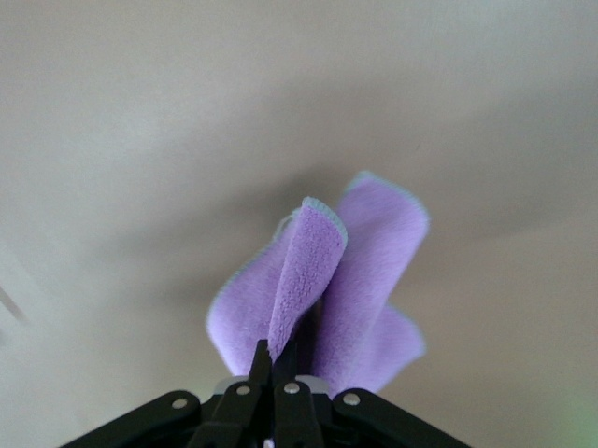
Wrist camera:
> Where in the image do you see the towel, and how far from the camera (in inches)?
(x=363, y=271), 7 in
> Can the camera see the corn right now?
no
